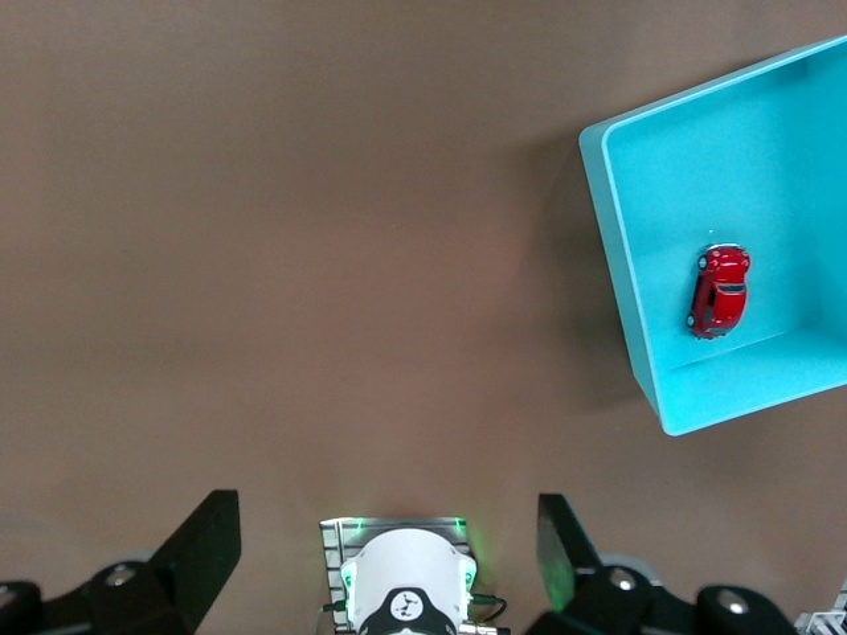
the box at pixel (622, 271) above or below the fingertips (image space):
above
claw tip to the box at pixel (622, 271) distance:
392mm
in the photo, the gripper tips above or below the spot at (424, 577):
above
